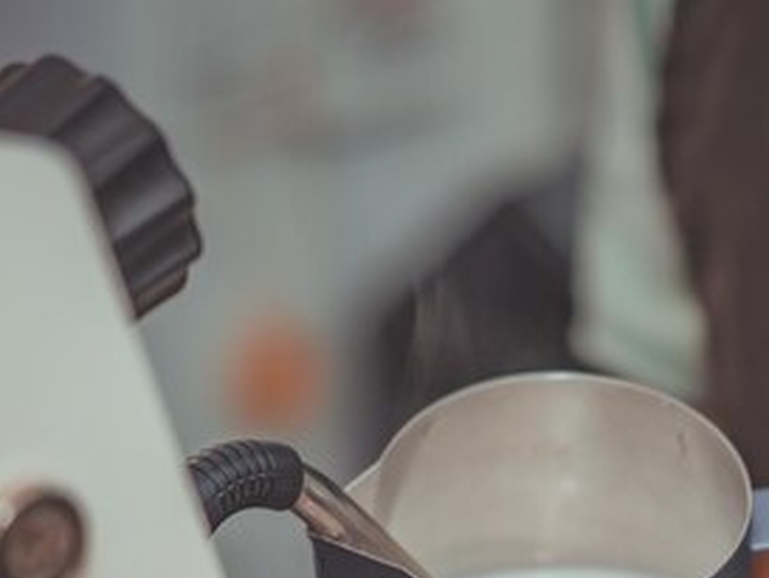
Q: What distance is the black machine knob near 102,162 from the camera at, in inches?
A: The camera is 20.6in from the black machine knob near 102,162.
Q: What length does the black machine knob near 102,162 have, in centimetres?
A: I'd say 5.5cm.
